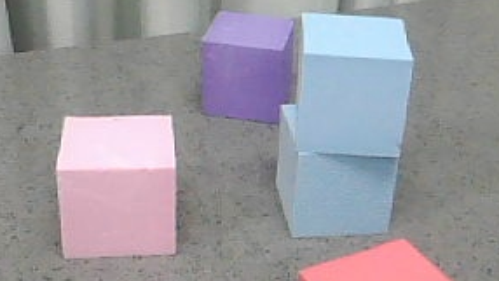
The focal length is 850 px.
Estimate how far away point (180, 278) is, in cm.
47.0
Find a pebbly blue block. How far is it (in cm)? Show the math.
Location: (358, 61)
Edges: (348, 155), (359, 16)
Size in the image = sqrt((359 - 348)^2 + (155 - 16)^2) = 139 px
Physical size: about 8.0 cm
Distance = focal length * physical size / size in the image = 850 * 8.0 / 139 = 48.9 cm
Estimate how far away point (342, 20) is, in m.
0.488
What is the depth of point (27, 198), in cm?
52.6
